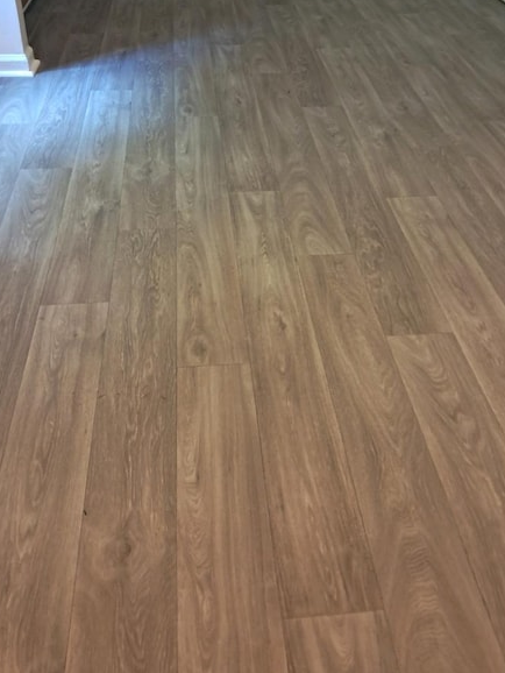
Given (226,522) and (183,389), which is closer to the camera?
(226,522)

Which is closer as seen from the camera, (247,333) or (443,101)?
(247,333)

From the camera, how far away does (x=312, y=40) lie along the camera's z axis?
3452 millimetres

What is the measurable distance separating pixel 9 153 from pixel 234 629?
6.19 feet

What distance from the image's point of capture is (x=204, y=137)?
259 centimetres

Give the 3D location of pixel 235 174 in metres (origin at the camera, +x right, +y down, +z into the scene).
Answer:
(-0.06, -0.53, 2.37)

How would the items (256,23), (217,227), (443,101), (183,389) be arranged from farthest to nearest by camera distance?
(256,23) > (443,101) > (217,227) > (183,389)

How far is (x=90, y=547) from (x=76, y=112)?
1.97 meters

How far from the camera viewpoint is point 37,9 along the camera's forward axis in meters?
3.79

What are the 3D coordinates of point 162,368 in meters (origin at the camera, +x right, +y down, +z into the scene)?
(-0.20, 0.07, 1.63)

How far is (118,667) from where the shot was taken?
112 cm

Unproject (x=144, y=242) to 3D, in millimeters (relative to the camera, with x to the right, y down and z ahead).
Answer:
(-302, -263, 2039)

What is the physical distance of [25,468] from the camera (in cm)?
142

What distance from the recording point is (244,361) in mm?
1655

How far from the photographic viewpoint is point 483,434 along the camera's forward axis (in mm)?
1497

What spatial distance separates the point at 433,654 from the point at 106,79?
2607 millimetres

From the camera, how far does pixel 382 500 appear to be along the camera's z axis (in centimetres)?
137

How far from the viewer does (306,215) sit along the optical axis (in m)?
2.17

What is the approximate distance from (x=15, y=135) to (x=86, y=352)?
1.28 m

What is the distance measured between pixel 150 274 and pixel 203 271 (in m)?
0.14

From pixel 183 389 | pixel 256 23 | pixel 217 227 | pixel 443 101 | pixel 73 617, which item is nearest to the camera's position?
pixel 73 617

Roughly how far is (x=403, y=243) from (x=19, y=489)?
48.0 inches

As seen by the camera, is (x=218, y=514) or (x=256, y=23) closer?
(x=218, y=514)
